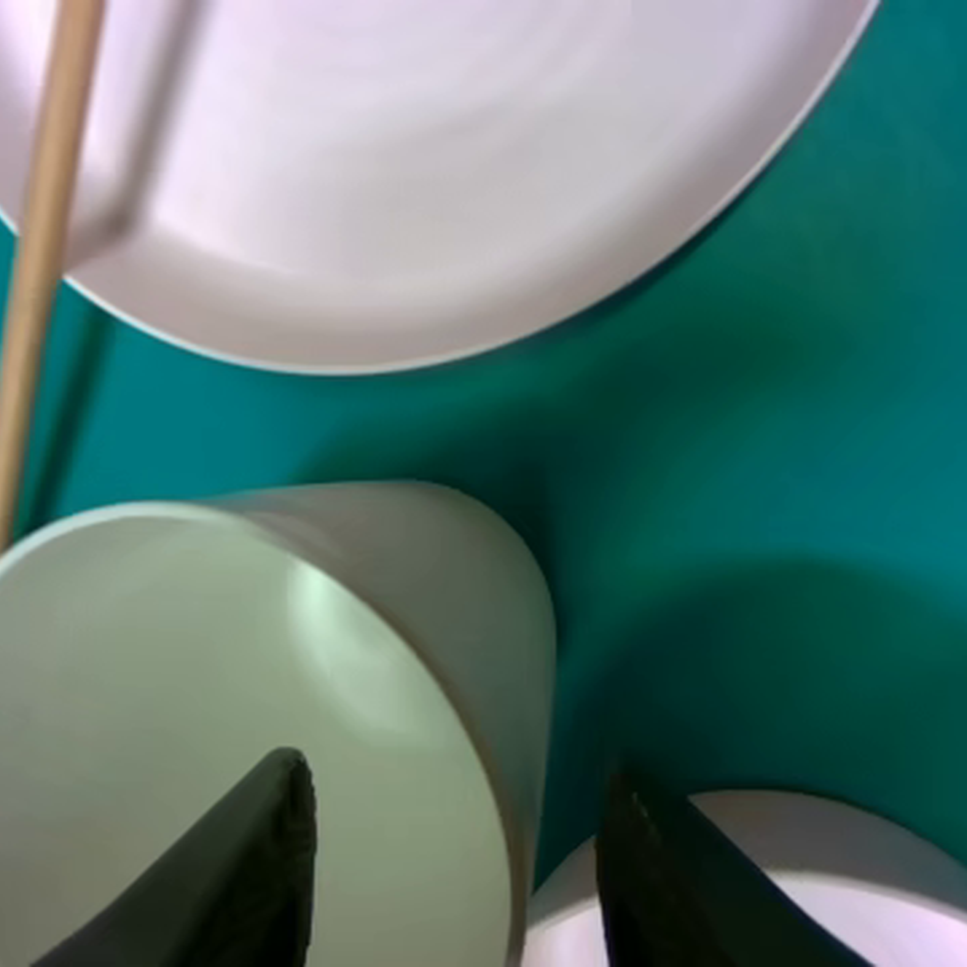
[request] With columns numbered from the left edge, is the column shift that would bring the chopstick at 38,267 to the centre negative or positive?
[reply] Positive.
[request] To drop the chopstick at 38,267 out of the shot soonest, which way should the camera pan, right or left?
[reply] Right.
